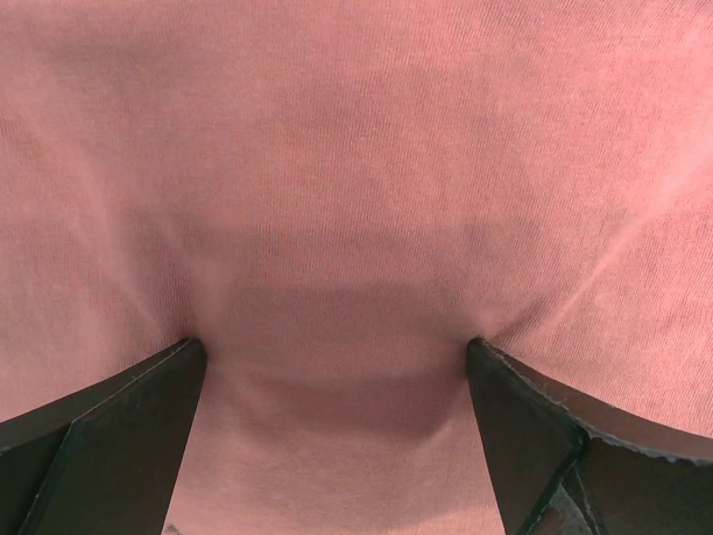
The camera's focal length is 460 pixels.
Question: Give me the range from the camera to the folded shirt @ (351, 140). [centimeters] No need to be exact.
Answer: Along the camera's viewing axis, the folded shirt @ (351, 140) is 13 cm out.

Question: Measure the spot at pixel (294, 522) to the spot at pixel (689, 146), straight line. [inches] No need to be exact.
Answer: The estimated distance from the spot at pixel (689, 146) to the spot at pixel (294, 522) is 7 in.

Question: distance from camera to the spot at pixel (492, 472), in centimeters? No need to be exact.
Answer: The camera is separated from the spot at pixel (492, 472) by 12 cm.

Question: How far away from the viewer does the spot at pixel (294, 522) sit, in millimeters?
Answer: The range from the camera to the spot at pixel (294, 522) is 170 mm.

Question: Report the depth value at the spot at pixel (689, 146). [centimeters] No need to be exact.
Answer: Measured from the camera, the spot at pixel (689, 146) is 12 cm away.

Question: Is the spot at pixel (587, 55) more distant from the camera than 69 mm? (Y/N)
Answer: Y

